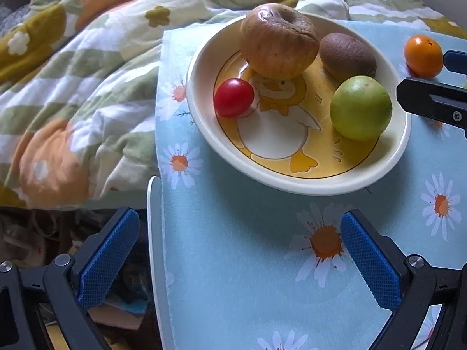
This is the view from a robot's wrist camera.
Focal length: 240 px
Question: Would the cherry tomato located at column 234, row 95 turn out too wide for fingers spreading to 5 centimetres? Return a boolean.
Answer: False

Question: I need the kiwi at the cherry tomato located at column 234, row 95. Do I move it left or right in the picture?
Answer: left

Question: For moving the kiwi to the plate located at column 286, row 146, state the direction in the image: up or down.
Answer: down

